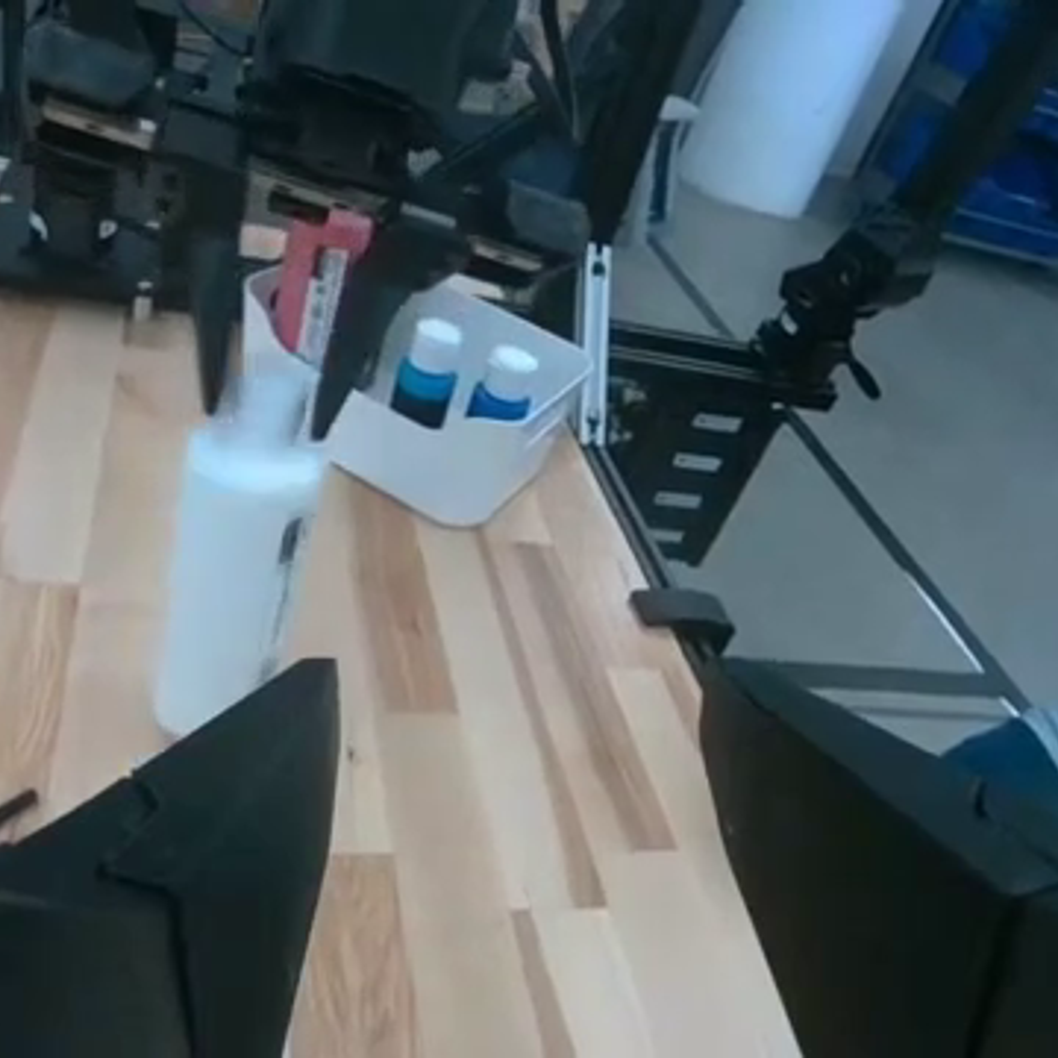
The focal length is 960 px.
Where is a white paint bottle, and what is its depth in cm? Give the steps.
Location: (230, 559)
Endpoints: (176, 535), (291, 558)
Apparent size = √((291 − 176)² + (558 − 535)²) = 117 px
Actual size ≈ 4.2 cm
Distance from the camera = focal length × actual size / apparent size = 960 × 4.2 / 117 = 34.5 cm
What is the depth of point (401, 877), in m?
0.378
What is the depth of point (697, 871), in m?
0.420
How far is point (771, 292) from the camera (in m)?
3.751
